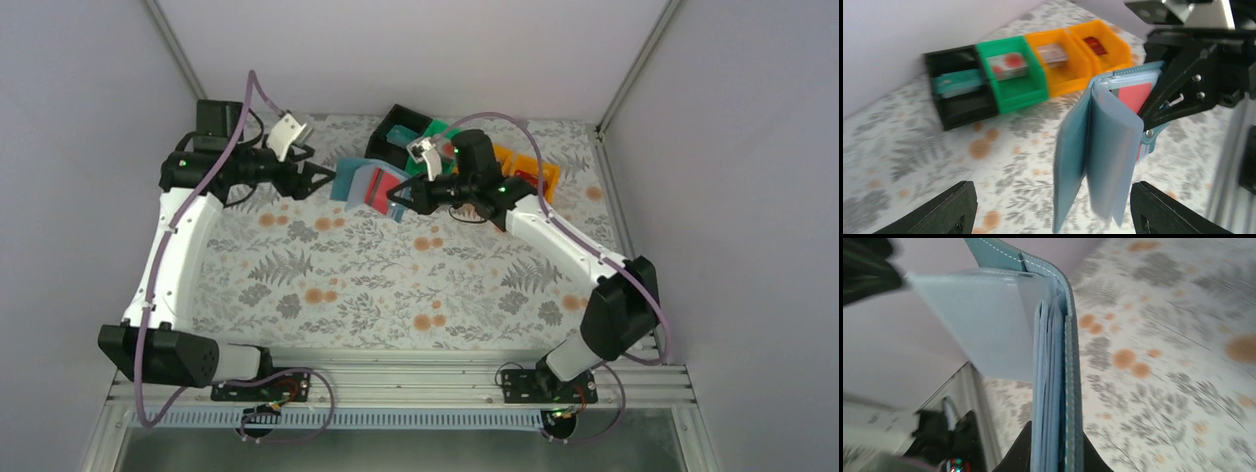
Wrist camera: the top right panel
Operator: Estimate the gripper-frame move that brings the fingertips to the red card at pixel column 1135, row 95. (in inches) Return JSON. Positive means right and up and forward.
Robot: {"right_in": 2.8, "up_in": 0.4, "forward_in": 4.1}
